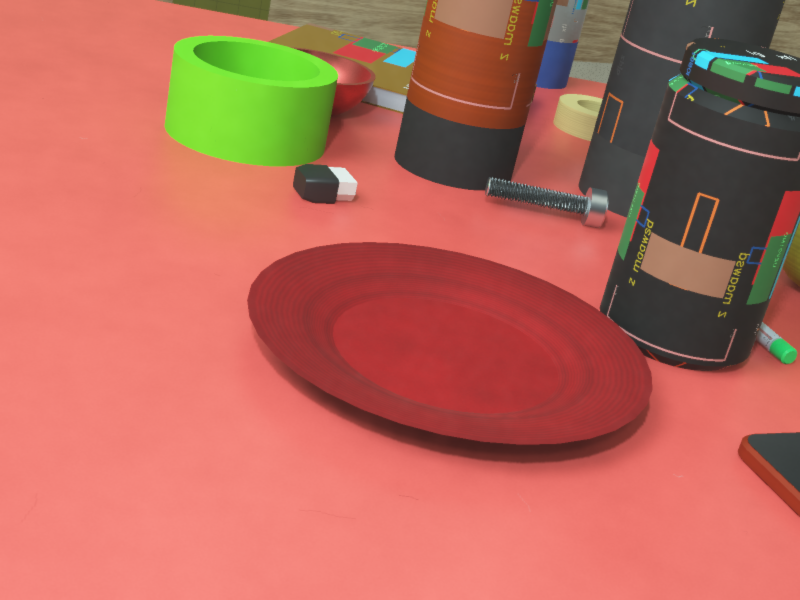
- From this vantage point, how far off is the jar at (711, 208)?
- 51.1 centimetres
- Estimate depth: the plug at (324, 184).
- 63.8 centimetres
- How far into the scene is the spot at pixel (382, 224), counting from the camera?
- 63.6 centimetres
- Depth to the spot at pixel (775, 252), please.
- 52.5 centimetres
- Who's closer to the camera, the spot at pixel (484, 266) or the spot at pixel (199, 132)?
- the spot at pixel (484, 266)
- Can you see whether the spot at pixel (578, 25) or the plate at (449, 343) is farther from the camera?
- the spot at pixel (578, 25)
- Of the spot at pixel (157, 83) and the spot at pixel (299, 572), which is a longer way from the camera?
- the spot at pixel (157, 83)
